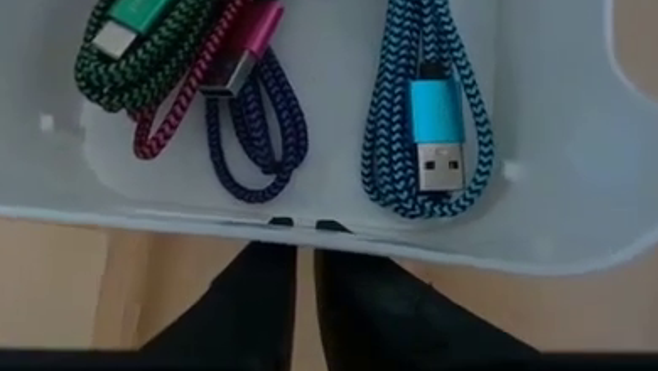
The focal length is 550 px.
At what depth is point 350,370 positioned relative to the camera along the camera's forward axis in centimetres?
8.4

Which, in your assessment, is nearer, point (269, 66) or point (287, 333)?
point (287, 333)

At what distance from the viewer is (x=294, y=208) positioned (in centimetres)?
15.9

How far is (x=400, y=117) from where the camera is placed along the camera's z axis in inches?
5.71

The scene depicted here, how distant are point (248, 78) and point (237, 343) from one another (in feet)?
0.32

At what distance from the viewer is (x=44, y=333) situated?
15.8 centimetres

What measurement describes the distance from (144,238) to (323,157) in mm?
59

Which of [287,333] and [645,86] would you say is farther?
[645,86]

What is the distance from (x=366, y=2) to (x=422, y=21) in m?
0.03

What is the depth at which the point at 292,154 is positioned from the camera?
0.15 m

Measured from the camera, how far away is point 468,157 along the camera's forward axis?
148mm

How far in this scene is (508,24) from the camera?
0.526 ft

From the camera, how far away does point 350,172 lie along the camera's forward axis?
16.1 centimetres

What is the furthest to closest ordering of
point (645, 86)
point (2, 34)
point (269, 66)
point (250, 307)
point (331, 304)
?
point (645, 86), point (269, 66), point (2, 34), point (331, 304), point (250, 307)

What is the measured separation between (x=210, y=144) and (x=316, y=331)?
62 mm

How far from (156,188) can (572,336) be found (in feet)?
0.42

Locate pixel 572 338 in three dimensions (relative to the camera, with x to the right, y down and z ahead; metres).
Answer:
(0.068, 0.043, 0.166)

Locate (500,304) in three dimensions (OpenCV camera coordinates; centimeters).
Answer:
(4.8, 3.4, 16.6)

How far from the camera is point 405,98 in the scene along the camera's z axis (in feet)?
0.48

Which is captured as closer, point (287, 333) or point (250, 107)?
point (287, 333)

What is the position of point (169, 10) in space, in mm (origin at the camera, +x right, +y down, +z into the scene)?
(-37, -40, 120)

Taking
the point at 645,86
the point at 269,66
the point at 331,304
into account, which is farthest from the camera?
the point at 645,86

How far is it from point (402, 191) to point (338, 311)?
63mm
